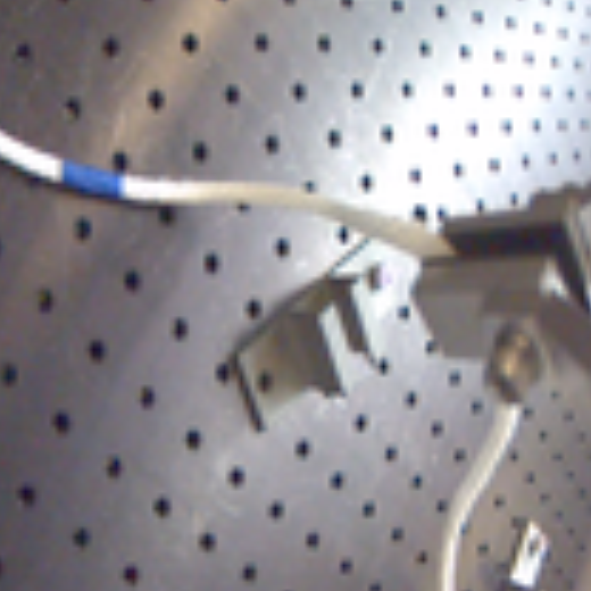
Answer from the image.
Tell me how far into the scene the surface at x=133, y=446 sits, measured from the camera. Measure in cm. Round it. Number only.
23
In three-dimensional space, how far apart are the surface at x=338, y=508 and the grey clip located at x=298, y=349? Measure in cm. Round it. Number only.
7
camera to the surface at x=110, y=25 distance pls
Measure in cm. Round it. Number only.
22
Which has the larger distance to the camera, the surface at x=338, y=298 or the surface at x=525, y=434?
surface at x=525, y=434
